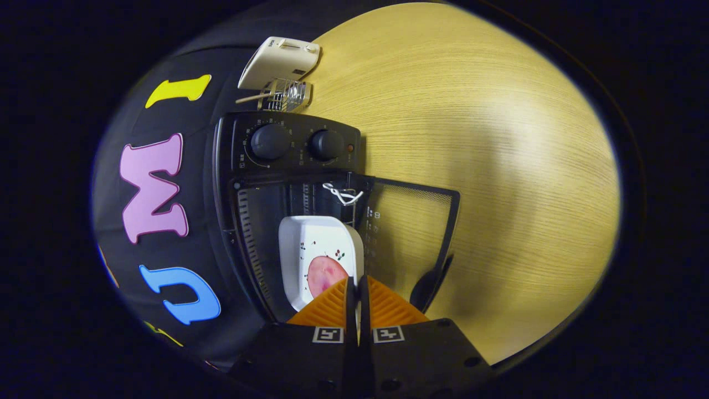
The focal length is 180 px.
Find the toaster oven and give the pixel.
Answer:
[288,183]

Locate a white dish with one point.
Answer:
(313, 243)

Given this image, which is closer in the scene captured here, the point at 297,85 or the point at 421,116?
the point at 421,116

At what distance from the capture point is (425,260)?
8.24 inches

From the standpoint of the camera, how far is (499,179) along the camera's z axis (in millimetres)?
148

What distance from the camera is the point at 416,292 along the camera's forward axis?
0.692 ft

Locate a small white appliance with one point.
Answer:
[279, 62]

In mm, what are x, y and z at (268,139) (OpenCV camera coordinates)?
(-84, -66, 140)

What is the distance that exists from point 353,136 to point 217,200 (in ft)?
0.622

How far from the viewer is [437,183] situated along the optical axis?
197mm

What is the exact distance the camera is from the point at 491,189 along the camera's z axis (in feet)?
0.511

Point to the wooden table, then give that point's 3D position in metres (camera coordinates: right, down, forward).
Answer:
(498, 166), at (0.153, -0.045, 0.148)

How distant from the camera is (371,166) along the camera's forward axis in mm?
253

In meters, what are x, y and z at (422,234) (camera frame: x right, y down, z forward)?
(0.079, 0.047, 0.212)

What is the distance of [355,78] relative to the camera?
257 millimetres

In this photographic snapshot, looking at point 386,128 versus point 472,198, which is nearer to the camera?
point 472,198

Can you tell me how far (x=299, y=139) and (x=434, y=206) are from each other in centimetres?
17.7

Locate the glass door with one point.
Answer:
[412, 238]

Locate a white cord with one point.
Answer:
[343, 197]

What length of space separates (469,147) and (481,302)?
0.744 feet

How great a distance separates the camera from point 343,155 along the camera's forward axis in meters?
0.220

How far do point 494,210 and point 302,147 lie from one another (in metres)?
0.226

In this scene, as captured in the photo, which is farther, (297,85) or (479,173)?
(297,85)
